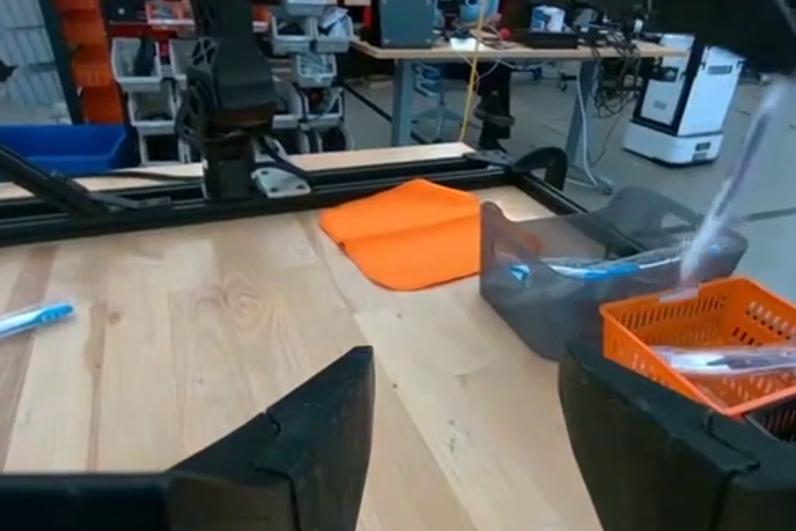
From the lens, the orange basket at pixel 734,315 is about 0.427 m away.
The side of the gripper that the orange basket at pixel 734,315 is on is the right.
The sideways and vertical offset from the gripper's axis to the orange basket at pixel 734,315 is 0.250 m right and 0.124 m down.
